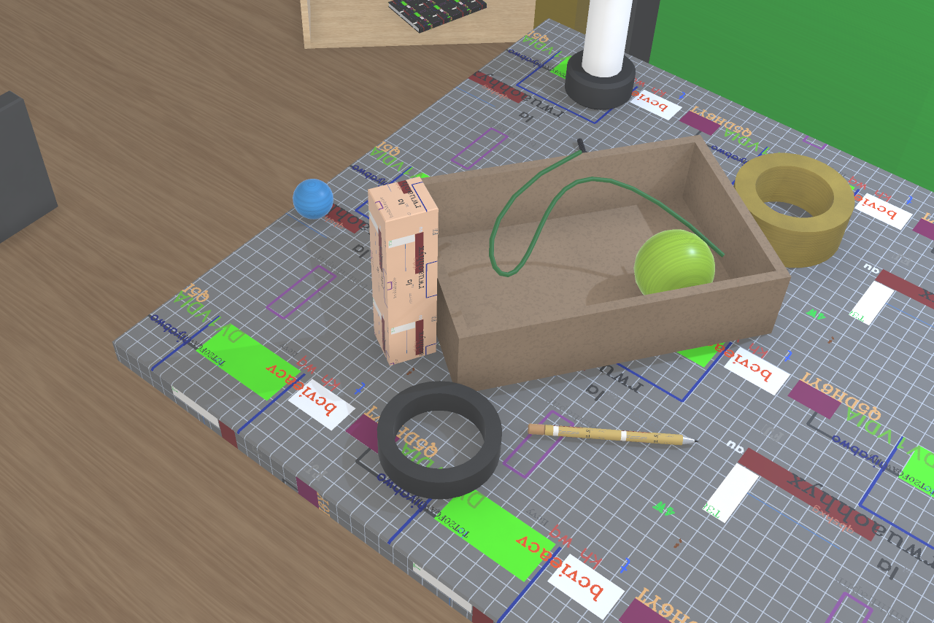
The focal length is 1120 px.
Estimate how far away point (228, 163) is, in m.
2.503
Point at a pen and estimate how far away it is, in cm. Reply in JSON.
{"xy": [608, 434], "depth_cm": 93.7}
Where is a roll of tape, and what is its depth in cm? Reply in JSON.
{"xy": [803, 192], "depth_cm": 113.4}
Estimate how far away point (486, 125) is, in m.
1.221
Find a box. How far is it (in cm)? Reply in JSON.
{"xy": [404, 268], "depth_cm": 90.7}
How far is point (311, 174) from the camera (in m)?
2.485
